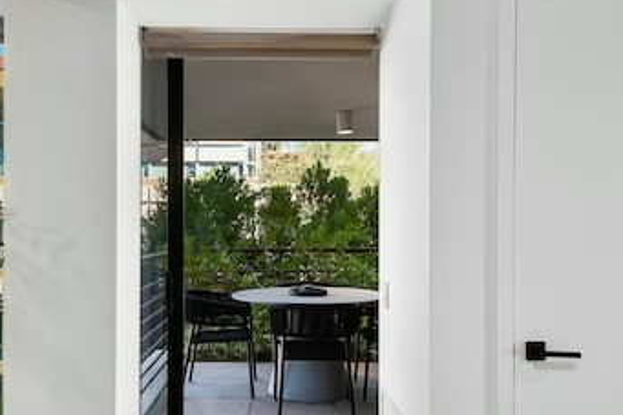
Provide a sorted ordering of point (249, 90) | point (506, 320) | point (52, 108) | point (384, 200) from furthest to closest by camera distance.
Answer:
point (249, 90) → point (384, 200) → point (52, 108) → point (506, 320)

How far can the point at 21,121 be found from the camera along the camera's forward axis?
99.2 inches

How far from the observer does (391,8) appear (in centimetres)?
279

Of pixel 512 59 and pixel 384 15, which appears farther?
pixel 384 15

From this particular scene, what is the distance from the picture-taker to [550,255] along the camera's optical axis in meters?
2.15

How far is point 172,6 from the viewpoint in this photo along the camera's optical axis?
8.85 feet

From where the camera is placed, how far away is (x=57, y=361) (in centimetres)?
251

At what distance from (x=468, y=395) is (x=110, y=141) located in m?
1.66

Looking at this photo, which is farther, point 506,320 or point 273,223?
point 273,223

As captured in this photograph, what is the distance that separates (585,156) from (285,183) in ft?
13.8

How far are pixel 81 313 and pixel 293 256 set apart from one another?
3.57 meters

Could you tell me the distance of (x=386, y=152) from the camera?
3.00 metres

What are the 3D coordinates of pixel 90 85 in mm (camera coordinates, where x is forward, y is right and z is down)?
(2555, -899, -494)

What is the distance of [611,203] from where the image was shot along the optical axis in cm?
216

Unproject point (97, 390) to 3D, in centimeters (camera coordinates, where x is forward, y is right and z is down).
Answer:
(252, -87, 75)

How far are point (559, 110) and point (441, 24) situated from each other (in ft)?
1.59

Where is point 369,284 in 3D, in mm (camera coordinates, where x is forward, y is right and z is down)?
(6041, 545, 734)

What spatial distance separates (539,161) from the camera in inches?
84.9

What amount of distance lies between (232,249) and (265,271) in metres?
0.37

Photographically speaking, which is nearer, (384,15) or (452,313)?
(452,313)

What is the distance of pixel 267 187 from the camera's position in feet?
20.1

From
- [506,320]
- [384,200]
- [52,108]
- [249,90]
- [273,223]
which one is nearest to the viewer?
[506,320]

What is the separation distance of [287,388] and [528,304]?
2673 millimetres
